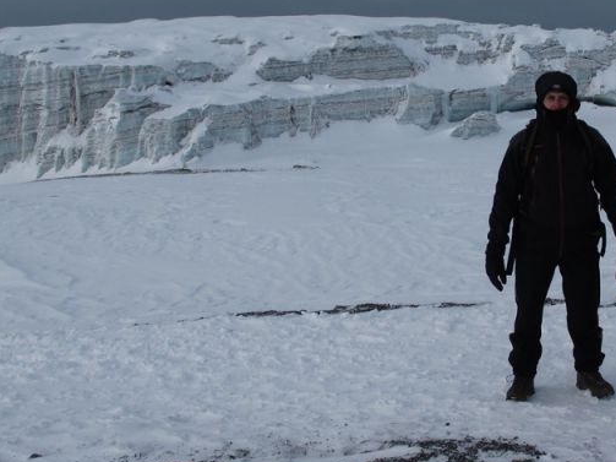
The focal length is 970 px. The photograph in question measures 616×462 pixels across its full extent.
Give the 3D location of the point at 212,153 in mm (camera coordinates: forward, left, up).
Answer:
(65059, 6184, 5100)

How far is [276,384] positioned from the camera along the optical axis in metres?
8.23

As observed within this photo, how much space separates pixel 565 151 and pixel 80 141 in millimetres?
68422

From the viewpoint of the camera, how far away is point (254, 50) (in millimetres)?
78195

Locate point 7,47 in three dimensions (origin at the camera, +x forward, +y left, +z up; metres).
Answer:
(79.89, 23.51, 14.60)

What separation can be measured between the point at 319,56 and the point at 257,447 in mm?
71090

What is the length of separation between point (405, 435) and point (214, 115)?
60887 mm

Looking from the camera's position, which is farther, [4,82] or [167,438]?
[4,82]

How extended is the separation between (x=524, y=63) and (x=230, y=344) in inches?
2815

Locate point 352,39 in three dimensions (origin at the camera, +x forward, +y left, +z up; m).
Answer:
(77.19, -3.51, 15.23)

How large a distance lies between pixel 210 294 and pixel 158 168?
154ft

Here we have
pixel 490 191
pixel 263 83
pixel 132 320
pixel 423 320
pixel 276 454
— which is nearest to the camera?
pixel 276 454

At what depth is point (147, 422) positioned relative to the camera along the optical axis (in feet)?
24.2

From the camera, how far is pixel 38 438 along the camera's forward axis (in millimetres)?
7103

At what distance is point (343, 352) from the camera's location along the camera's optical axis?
30.0ft

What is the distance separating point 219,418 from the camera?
24.2 ft

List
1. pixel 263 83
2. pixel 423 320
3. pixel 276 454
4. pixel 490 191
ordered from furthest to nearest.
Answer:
pixel 263 83 > pixel 490 191 > pixel 423 320 > pixel 276 454

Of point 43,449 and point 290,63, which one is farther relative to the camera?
point 290,63

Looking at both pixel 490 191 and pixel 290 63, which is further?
pixel 290 63

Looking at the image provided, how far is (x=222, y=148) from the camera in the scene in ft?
216

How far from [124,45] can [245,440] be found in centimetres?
7537

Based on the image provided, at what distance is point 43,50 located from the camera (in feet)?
257

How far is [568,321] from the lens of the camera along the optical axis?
6.87 metres
